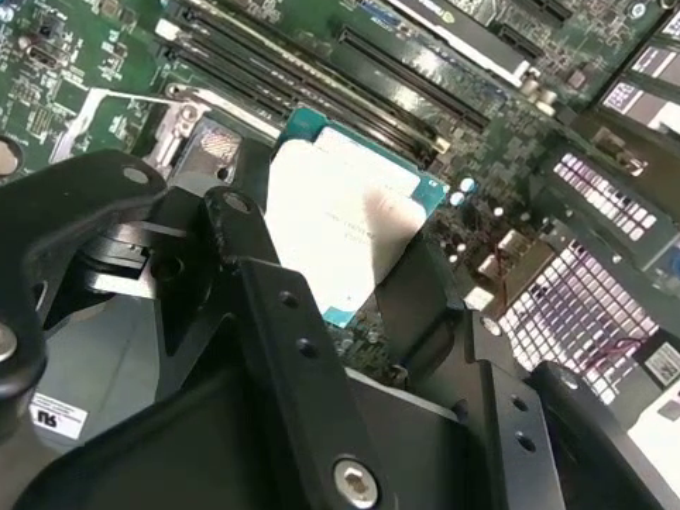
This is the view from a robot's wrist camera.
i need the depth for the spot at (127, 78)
Roughly 27.6 centimeters.

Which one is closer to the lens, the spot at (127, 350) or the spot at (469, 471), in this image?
The spot at (469, 471).

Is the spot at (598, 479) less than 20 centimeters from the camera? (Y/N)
Y.

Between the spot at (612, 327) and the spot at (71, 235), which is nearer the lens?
The spot at (71, 235).

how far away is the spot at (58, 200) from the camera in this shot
Roughly 8.5 centimeters.

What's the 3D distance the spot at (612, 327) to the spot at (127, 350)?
Roughly 23.6 centimeters.

